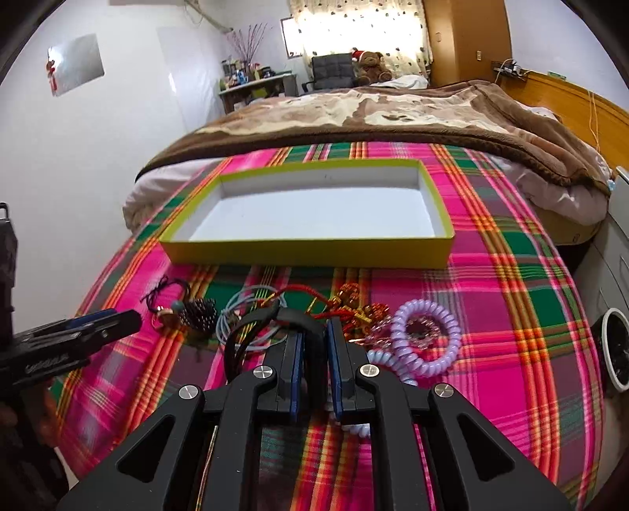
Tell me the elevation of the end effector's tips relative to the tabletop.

Approx. 3.0 cm.

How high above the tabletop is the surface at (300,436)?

Approx. 0.0 cm.

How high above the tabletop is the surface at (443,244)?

Approx. 2.8 cm.

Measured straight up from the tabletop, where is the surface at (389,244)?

Approx. 2.7 cm.

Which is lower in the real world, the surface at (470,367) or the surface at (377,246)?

The surface at (470,367).

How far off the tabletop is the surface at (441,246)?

Approx. 2.5 cm.

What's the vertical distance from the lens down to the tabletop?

Approx. 14.7 cm.

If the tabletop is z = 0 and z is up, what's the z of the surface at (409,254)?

Approx. 1.8 cm.

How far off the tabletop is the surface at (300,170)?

Approx. 2.0 cm.

